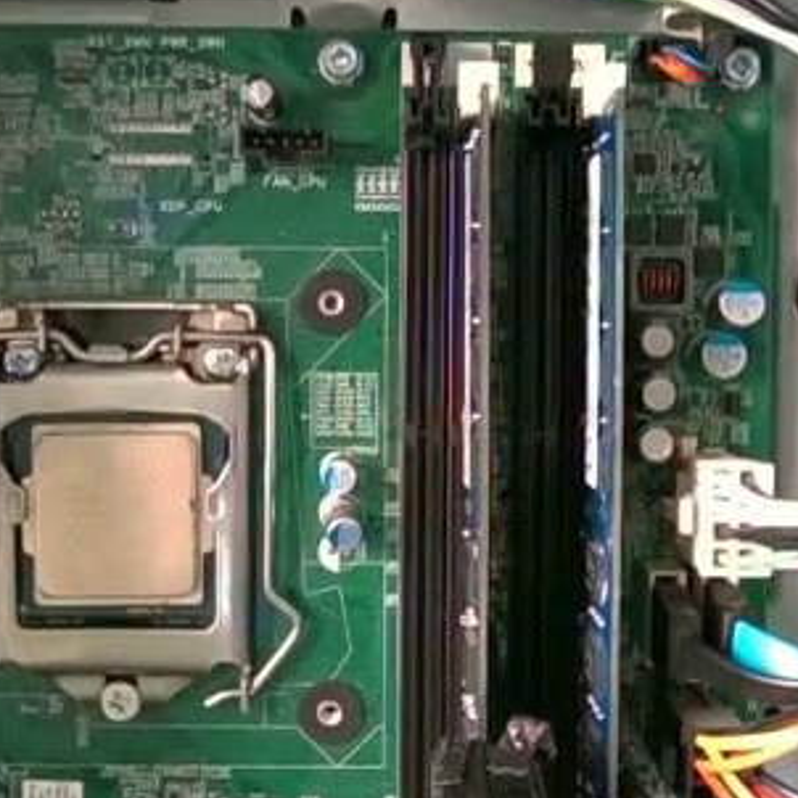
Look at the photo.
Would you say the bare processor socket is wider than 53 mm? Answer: no
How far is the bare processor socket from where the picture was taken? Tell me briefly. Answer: I'd say 186 mm.
